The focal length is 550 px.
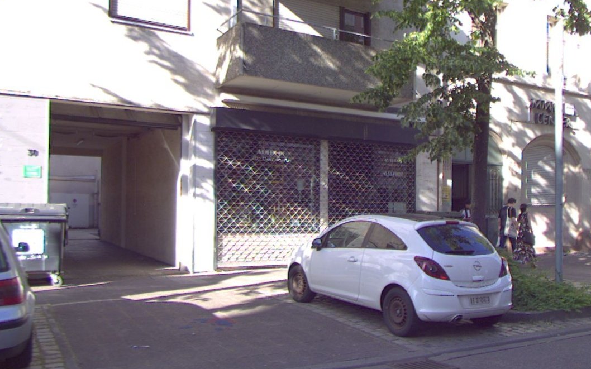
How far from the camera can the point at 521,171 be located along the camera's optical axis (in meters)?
17.9

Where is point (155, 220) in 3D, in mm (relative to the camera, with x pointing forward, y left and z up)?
(14734, 3729, -930)

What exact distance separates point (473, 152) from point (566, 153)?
1126 cm

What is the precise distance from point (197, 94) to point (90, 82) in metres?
2.25

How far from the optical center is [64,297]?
336 inches

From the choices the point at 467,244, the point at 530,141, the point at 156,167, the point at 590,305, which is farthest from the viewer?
the point at 530,141

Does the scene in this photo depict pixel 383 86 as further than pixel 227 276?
No

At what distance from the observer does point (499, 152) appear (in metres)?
17.3

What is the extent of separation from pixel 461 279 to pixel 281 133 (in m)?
7.39

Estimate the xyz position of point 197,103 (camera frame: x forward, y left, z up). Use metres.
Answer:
(12.38, 2.18, 1.73)

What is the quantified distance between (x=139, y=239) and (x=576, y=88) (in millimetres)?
15331

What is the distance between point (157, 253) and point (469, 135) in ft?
28.1

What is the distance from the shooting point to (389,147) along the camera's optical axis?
586 inches

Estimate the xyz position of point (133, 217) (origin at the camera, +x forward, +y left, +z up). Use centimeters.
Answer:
(1702, 497, -99)

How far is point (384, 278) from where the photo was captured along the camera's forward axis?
6.99 m

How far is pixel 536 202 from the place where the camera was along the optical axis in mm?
18184

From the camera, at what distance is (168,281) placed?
10.3m

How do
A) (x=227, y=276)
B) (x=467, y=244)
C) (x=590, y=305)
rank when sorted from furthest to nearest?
(x=227, y=276), (x=590, y=305), (x=467, y=244)

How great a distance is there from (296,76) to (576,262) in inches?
360

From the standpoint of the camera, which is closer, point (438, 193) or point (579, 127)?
point (438, 193)

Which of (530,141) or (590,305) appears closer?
(590,305)

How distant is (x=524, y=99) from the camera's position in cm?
1768

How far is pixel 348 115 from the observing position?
14.3m
